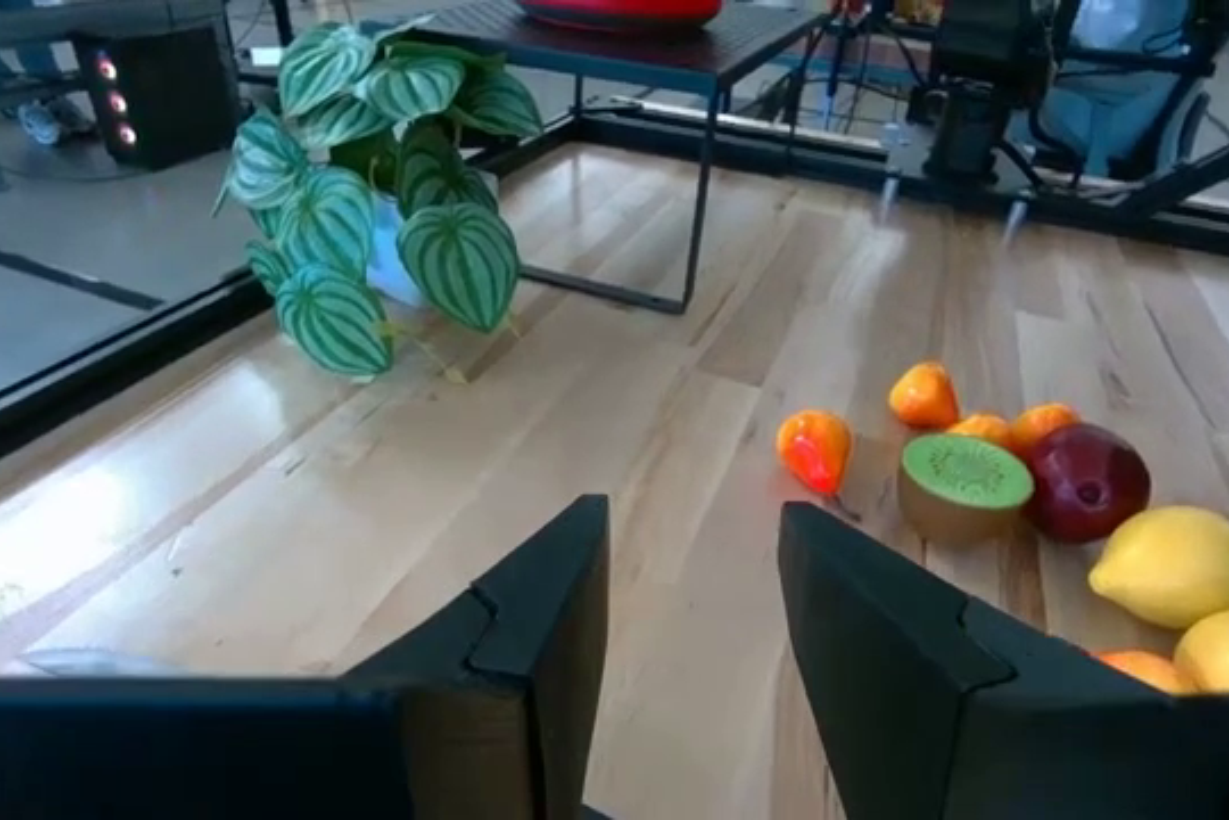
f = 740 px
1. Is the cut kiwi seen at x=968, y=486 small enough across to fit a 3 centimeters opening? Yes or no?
No
